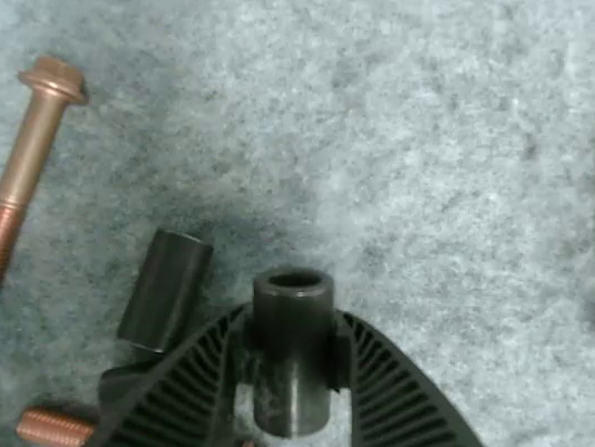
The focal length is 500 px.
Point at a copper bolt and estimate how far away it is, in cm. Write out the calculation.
Position in the image: (54, 80)
Opposite edges: (9, 258), (59, 61)
Apparent size = √((59 - 9)² + (258 - 61)²) = 203 px
Actual size ≈ 6.2 cm
Depth = focal length × actual size / apparent size = 500 × 6.2 / 203 = 15.3 cm
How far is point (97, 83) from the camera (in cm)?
16.5
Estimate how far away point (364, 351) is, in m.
0.11
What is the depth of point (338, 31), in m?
0.17
